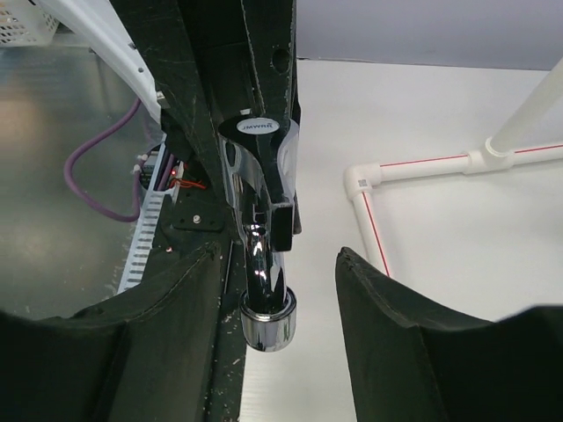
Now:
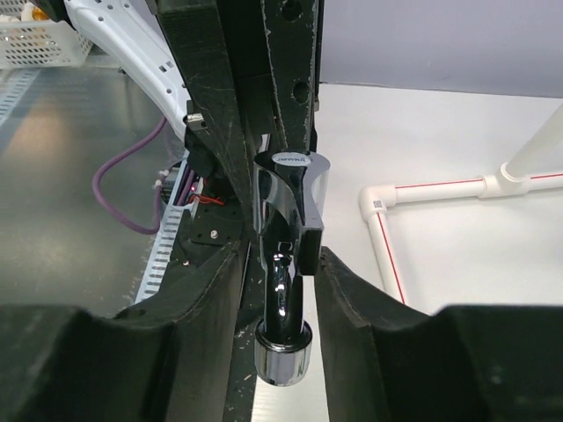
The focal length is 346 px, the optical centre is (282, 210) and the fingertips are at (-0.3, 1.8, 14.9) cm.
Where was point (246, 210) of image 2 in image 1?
[219, 192]
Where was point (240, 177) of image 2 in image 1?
[210, 157]
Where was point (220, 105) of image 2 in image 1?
[180, 79]
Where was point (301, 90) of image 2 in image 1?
[281, 59]
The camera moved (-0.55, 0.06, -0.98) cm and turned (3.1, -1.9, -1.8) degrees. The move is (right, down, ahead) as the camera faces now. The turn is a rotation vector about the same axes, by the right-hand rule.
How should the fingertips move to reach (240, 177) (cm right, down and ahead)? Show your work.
Same point in image 1: (210, 157)
Lens distortion: small
Without the rotation = (210, 157) rotated by (-3.1, 1.9, 1.8) degrees = (224, 174)
Shift in x = 224 - 240 = -16 px
Pixels from centre = 224 - 282 = -58 px
Depth = (focal length * move right - pixels from centre * move ahead) / shift = (346 * (-0.55) - (-58) * (-0.98)) / (-16) = (-190.3 - 56.84) / (-16) = -247.14 / (-16) = 15.4 cm
Right of the camera = (x - centre x) * depth / focal length = (240 - 282) * 15.4 / 346 = -1.9 cm
Down from the camera = (y - centre y) * depth / focal length = (177 - 210) * 15.4 / 346 = -1.5 cm
From the fingertips = (right, down, depth) - fingertips = (-1.9, -1.5, 15.4) - (-0.3, 1.8, 14.9) = (-1.6, -3.3, 0.5) cm
Between the fingers? no
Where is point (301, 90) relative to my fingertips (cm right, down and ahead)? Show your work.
Same point in image 1: (281, 59)
Lens distortion: small
Without the rotation = (281, 59) rotated by (-3.1, 1.9, 1.8) degrees = (297, 81)
Shift in y = 81 - 90 = -9 px, too small to triangulate
Estimated depth ≈ 14.9 cm
Right of the camera = (x - centre x) * depth / focal length = (301 - 282) * 14.9 / 346 = 0.8 cm
Down from the camera = (y - centre y) * depth / focal length = (90 - 210) * 14.9 / 346 = -5.2 cm
From the fingertips = (right, down, depth) - fingertips = (0.8, -5.2, 14.9) - (-0.3, 1.8, 14.9) = (1.1, -7.0, 0.0) cm
Between the fingers? no
